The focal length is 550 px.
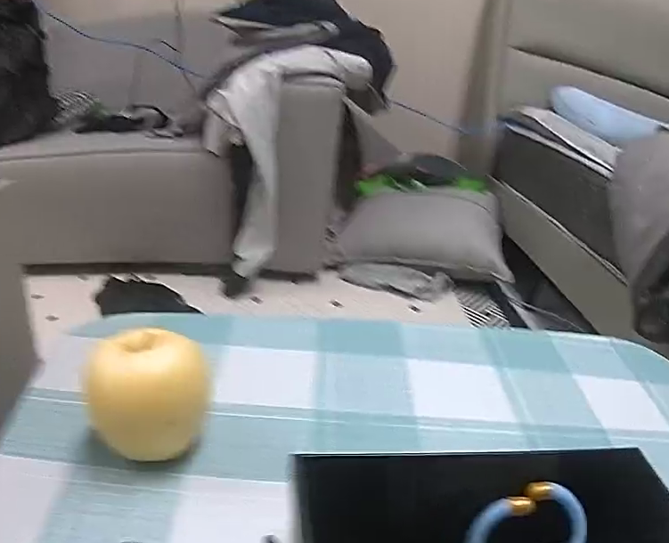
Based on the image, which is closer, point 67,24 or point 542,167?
point 542,167

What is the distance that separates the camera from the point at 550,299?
4.504 ft

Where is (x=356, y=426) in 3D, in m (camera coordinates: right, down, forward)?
(0.014, 0.101, 0.349)

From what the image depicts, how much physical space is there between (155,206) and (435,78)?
110.8 cm

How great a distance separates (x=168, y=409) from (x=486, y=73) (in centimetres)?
178.6

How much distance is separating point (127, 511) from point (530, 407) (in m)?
0.293

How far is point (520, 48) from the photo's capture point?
5.656 ft

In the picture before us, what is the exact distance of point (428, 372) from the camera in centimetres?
41.8

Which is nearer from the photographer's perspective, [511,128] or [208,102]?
[208,102]

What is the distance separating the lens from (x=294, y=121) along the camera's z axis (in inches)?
48.89

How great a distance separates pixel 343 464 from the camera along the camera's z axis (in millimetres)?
216

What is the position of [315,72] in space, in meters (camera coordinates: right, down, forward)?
(-0.051, -0.471, 1.232)

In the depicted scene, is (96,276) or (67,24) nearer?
(96,276)

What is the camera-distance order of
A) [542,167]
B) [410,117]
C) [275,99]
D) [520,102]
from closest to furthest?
[275,99], [542,167], [520,102], [410,117]

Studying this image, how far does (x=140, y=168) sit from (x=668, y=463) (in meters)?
1.213

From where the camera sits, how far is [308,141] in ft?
4.176

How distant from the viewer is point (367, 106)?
1492 mm

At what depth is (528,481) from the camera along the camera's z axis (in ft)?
0.759

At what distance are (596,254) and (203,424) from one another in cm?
106.7

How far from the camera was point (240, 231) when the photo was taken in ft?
4.263

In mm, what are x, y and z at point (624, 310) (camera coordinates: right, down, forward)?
(566, 54, 972)

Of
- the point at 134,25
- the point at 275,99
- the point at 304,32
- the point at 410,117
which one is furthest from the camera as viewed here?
the point at 410,117

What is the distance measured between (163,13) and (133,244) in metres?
0.815
